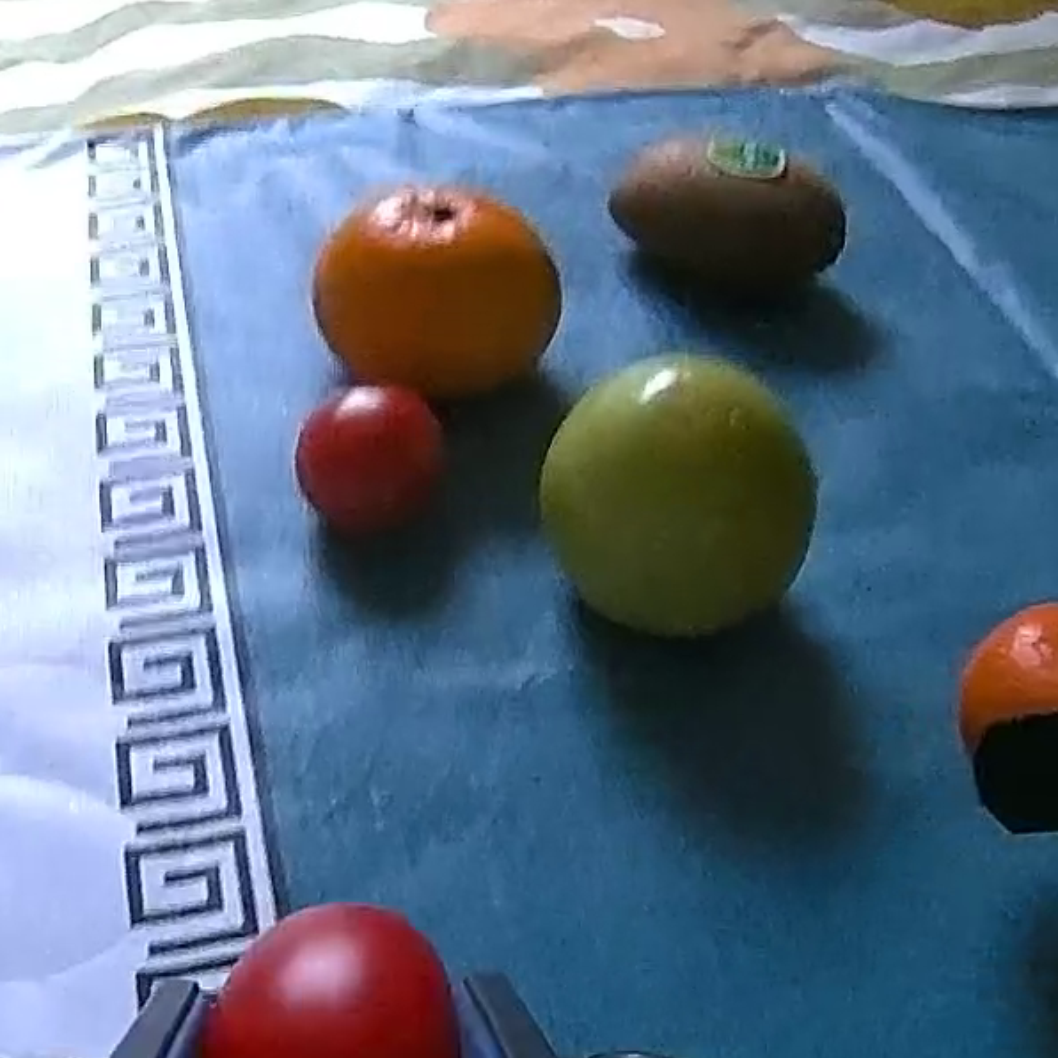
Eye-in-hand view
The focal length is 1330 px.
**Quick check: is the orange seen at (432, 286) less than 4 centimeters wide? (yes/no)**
No.

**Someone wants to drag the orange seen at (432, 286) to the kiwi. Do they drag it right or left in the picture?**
Right.

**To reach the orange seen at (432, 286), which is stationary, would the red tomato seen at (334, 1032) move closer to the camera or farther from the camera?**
Farther.

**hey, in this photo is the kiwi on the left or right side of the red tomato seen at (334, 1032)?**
Right.

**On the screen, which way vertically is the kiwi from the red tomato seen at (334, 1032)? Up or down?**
Up.

